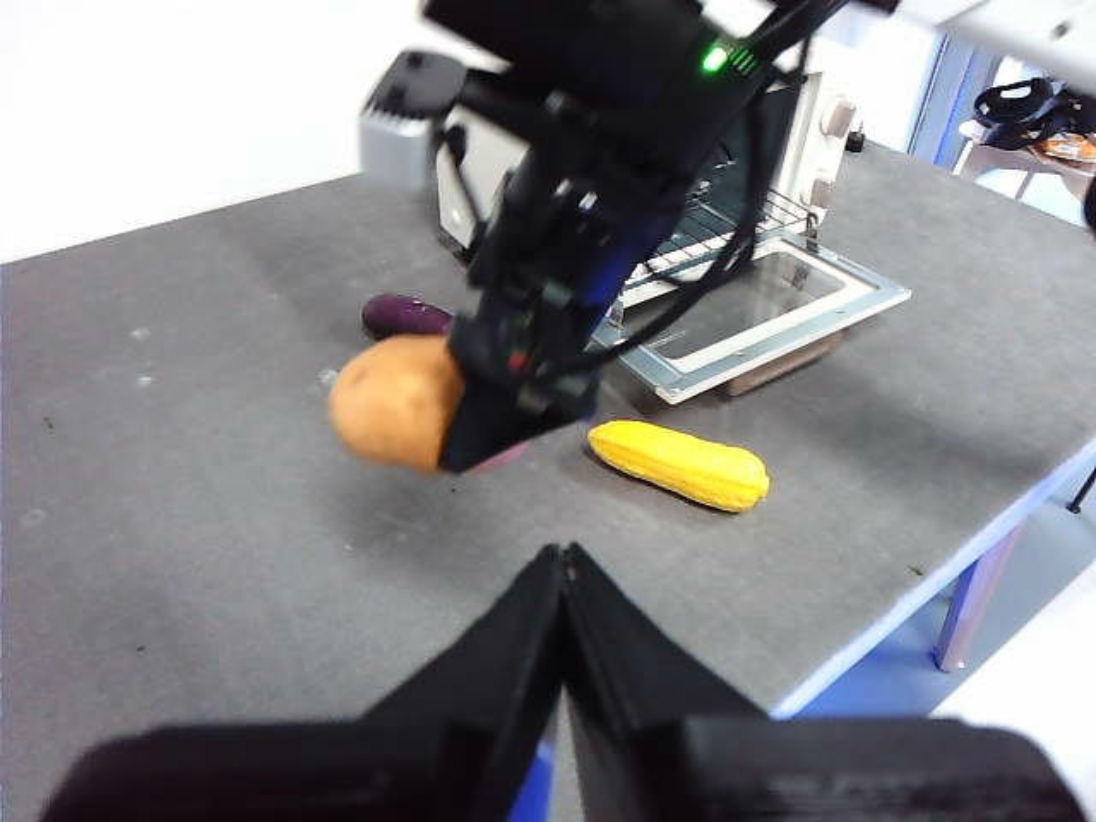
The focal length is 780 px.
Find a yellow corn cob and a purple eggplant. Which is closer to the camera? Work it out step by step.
Yellow corn cob: at (716, 475), depth ≈ 54.0 cm
Purple eggplant: at (389, 315), depth ≈ 67.5 cm
Compare the depths: 54.0 < 67.5
Closer to the camera: yellow corn cob
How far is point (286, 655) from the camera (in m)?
0.466
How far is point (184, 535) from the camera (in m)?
0.529
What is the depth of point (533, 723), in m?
0.094
